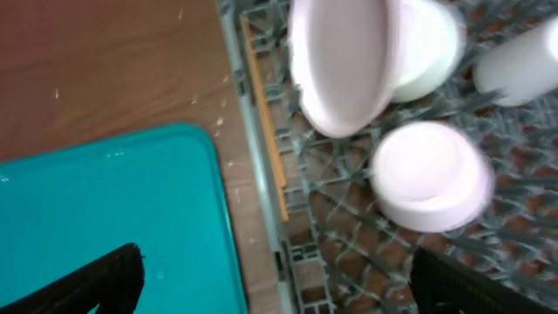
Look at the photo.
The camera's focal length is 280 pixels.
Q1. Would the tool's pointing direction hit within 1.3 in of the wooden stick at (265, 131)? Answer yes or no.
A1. no

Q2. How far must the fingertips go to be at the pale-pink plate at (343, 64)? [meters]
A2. approx. 0.240 m

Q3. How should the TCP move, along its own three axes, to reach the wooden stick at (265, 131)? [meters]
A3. left by 0.016 m, down by 0.051 m, forward by 0.271 m

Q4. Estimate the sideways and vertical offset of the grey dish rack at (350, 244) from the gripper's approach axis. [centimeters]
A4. right by 9.2 cm, down by 17.9 cm

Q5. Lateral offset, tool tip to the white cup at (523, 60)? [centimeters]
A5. right by 25.1 cm

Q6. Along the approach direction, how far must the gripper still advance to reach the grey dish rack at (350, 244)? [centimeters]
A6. approx. 20.7 cm

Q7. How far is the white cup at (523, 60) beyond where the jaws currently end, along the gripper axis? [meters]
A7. approx. 0.232 m

